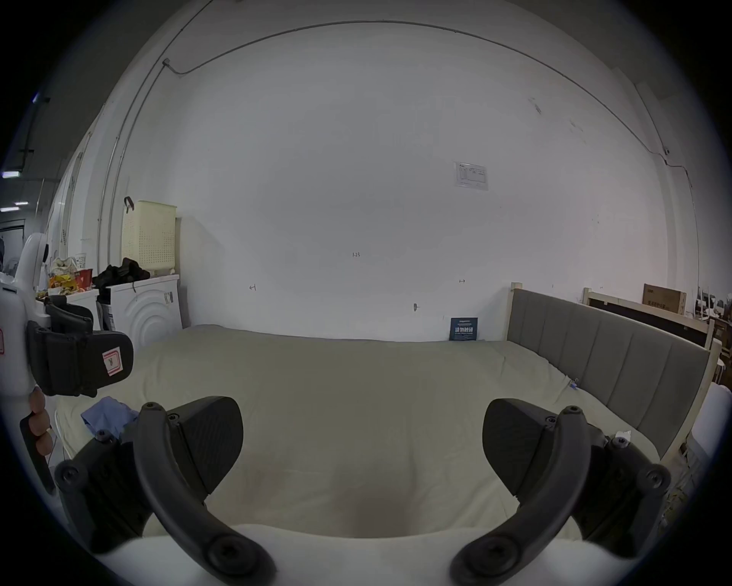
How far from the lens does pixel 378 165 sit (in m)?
1.098

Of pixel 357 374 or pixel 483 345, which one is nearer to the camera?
pixel 357 374

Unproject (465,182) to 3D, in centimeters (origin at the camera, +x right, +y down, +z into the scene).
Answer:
(58.5, -65.7, 108.6)

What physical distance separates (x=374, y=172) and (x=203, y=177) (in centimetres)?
123.8

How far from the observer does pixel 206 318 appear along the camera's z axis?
4.175 ft

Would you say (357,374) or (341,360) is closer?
(357,374)

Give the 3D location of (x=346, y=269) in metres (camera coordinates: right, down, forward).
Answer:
(-0.109, -0.134, 1.187)

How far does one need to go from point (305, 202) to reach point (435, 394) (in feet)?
3.759

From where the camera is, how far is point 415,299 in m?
1.194

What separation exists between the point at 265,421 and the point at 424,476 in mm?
420

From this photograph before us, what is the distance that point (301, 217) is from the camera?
1.158 meters

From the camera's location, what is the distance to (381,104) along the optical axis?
102.6 centimetres

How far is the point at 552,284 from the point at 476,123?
119.8 cm

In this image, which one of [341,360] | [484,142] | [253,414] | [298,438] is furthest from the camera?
[484,142]

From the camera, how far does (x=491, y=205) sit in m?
1.096

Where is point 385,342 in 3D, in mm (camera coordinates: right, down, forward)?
(103, 263, 1141)

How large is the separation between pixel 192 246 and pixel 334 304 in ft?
3.740

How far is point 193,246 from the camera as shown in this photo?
1209 mm

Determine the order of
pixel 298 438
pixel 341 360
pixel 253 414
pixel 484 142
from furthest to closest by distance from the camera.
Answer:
pixel 484 142 > pixel 341 360 > pixel 253 414 > pixel 298 438

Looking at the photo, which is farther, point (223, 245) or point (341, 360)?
point (223, 245)

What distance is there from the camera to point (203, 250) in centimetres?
121.0

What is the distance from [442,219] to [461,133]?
2.040 ft

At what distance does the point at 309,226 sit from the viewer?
116.4cm
